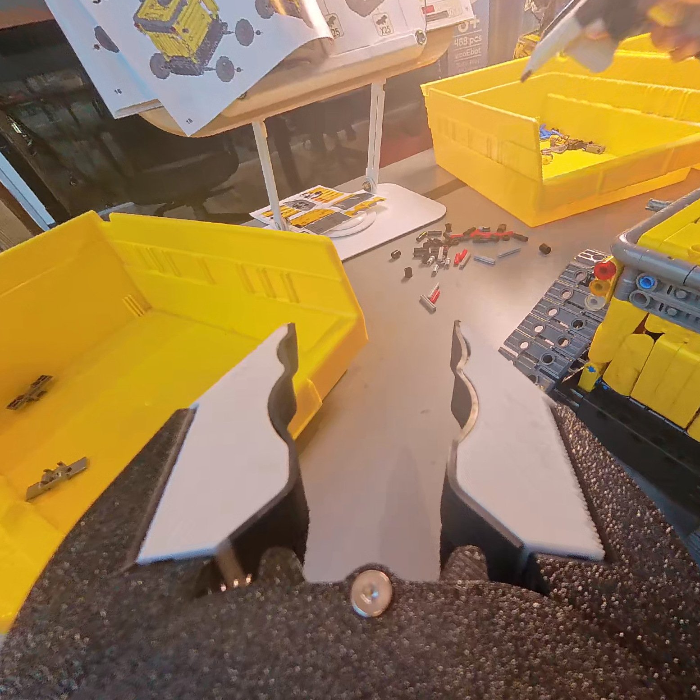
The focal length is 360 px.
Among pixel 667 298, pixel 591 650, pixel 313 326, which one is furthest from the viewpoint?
pixel 313 326

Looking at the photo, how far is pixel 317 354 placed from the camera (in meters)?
0.228

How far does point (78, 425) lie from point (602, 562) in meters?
0.354

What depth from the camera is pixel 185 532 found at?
66 mm

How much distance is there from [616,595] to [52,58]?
184.2 cm

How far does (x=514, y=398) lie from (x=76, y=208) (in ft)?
8.721

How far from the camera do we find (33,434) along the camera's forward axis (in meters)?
0.308

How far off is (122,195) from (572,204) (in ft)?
7.896

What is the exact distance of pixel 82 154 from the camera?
2053 mm

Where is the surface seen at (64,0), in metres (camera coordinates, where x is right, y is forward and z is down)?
(-0.188, 0.274, -0.234)

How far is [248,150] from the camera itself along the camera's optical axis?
8.726 ft

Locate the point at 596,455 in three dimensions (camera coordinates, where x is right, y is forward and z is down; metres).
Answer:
(0.055, 0.074, 0.023)

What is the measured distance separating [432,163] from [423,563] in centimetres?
57.7

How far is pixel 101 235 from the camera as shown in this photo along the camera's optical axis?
0.372m

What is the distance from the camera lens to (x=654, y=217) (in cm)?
14.3

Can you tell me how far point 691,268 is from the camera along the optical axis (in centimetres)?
11.4

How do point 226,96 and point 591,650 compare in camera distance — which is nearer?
point 591,650

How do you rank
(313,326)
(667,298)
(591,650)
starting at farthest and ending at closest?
(313,326), (667,298), (591,650)

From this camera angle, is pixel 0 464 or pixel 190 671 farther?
pixel 0 464

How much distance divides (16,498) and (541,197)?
1.551ft

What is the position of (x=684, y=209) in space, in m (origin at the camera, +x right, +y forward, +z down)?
(0.141, 0.140, -0.058)

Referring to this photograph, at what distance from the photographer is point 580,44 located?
1.052 ft

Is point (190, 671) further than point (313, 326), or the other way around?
point (313, 326)
